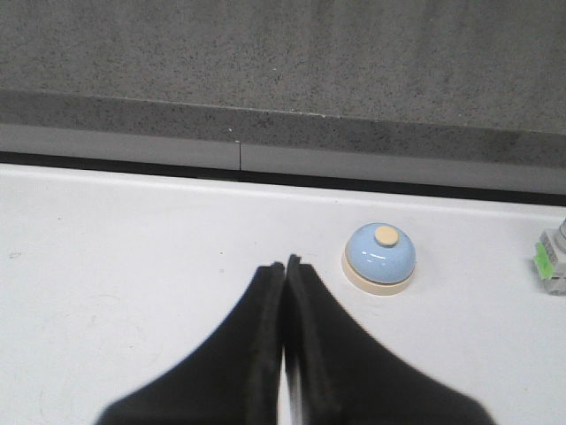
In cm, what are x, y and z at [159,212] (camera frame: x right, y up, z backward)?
(-12.4, -2.0, -43.3)

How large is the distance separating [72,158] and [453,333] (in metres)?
0.418

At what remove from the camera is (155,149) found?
456 mm

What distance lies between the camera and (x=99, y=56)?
461 mm

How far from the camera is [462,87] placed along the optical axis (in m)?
0.450

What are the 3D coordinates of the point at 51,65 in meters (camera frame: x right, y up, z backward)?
(-0.235, 0.129, -0.443)

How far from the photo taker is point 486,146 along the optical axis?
0.411 meters

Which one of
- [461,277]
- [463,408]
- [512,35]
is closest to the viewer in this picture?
[463,408]

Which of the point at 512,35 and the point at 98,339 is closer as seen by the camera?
the point at 98,339

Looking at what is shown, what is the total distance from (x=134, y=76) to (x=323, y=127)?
19.5cm

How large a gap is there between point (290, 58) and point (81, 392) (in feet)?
1.211

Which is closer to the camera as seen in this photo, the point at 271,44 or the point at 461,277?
the point at 461,277

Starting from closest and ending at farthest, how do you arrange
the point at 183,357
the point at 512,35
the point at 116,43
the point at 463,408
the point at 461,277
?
1. the point at 463,408
2. the point at 183,357
3. the point at 461,277
4. the point at 116,43
5. the point at 512,35

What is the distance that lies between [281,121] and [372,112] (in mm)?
86

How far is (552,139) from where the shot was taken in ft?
1.307

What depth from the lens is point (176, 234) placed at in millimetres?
414

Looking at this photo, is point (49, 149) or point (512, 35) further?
point (512, 35)

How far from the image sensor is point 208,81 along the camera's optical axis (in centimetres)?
43.5

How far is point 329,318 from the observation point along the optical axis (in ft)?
0.289

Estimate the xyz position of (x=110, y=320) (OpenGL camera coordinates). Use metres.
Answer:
(-0.137, -0.101, -0.347)

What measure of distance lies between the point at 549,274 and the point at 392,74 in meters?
0.243

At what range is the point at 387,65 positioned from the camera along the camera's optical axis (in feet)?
1.576

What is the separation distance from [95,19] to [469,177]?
0.470 meters
